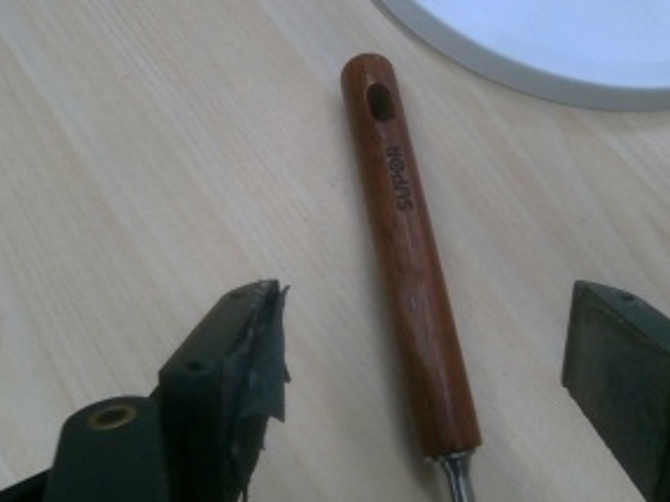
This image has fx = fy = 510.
**Question:** If the wooden handle were knocked straight sideways toward the farther of the photo's left and right edges, which edge would it head for, right or left?
**Answer:** left

**Question:** To shove the wooden handle toward the middle of the image, which side of it do you press on, right or left?
**Answer:** right

